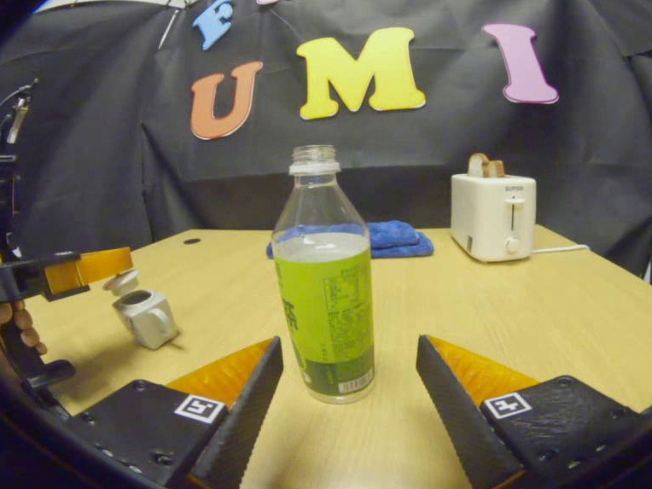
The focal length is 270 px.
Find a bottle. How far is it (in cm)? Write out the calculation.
Pixel: (318, 236)
Opposite edges: (278, 280), (369, 268)
Apparent span = sqrt((369 - 278)^2 + (280 - 268)^2) = 92 px
True span ≈ 5.6 cm
Distance = focal length * true span / apparent span = 270 * 5.6 / 92 = 16.4 cm
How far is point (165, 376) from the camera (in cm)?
18.5
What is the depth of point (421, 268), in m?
0.472
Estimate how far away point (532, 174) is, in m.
0.593
